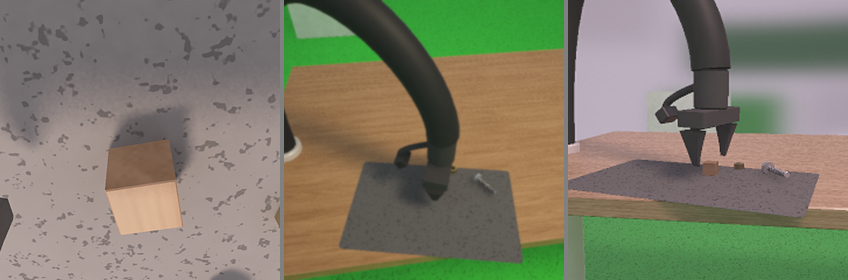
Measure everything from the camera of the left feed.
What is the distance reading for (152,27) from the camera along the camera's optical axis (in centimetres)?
9.0

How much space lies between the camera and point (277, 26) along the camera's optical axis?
0.091m

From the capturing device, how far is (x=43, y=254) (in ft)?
0.500

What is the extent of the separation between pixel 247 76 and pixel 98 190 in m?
0.073

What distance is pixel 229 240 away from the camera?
14.9 centimetres

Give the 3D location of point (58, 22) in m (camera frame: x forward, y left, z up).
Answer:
(0.089, 0.024, 0.034)

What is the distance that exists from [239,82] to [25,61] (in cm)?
6.9

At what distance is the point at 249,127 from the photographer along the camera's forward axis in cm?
11.2

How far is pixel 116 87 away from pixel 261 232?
3.95 inches

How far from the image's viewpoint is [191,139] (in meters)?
0.114

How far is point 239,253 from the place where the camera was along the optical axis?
156 millimetres

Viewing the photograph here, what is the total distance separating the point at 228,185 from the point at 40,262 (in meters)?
0.102

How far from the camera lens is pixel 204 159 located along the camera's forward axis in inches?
4.71

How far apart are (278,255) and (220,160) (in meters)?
0.075

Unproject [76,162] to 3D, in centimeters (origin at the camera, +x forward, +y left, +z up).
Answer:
(11.9, 2.5, -0.9)

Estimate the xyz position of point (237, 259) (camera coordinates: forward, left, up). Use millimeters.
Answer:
(159, -50, -62)

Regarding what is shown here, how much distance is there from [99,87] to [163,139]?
3.1cm

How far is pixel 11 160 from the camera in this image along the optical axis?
4.63 inches
